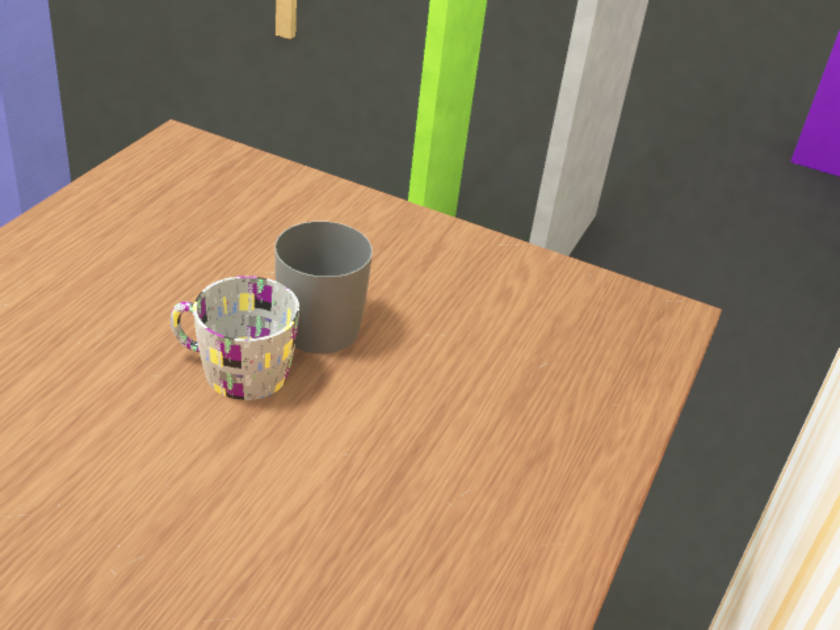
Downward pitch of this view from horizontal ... 38 degrees
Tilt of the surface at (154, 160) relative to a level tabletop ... 0 degrees
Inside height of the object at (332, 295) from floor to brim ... 9.8 centimeters
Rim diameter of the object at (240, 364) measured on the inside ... 9.4 centimeters
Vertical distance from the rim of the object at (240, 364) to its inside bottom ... 7.7 centimeters
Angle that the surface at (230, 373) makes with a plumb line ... 7 degrees
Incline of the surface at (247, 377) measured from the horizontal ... 83 degrees
